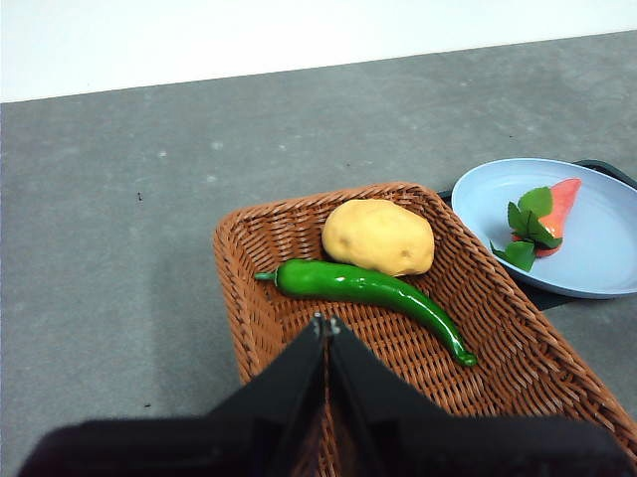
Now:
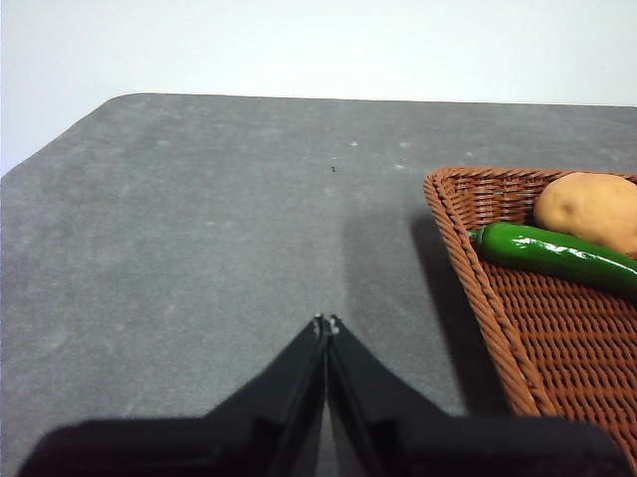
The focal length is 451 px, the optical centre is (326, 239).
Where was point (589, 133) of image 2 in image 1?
[394, 97]
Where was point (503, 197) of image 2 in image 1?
[296, 227]
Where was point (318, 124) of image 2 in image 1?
[120, 131]
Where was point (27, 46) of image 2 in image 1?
out of view
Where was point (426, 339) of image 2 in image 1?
hidden
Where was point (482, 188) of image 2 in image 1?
[276, 223]
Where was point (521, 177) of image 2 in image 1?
[308, 206]
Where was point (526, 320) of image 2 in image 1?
hidden
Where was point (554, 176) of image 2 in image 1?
[338, 200]
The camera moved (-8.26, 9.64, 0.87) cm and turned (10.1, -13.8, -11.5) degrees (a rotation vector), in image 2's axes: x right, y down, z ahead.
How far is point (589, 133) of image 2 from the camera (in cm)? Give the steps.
Same point in image 1: (394, 97)
Lens distortion: small
Corrected for the turn = (394, 97) rotated by (-10.1, 13.8, 11.5) degrees = (527, 201)
Parallax in y = 201 - 133 = 68 px
Pixels from centre = 201 - 239 = -38 px
Depth = (focal length · move down - pixels from centre · move ahead) / parallax = (451 · 9.64 - (-38) · 0.87) / 68 = (4347.64 - (-33.06)) / 68 = 4380.7 / 68 = 64.4 cm
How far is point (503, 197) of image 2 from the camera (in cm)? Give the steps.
Same point in image 1: (296, 227)
Lens distortion: small
Corrected for the turn = (296, 227) rotated by (-10.1, 13.8, 11.5) degrees = (400, 312)
Parallax in y = 312 - 197 = 115 px
Pixels from centre = 312 - 239 = 73 px
Depth = (focal length · move down - pixels from centre · move ahead) / parallax = (451 · 9.64 - 73 · 0.87) / 115 = (4347.64 - 63.51) / 115 = 4284.13 / 115 = 37.3 cm
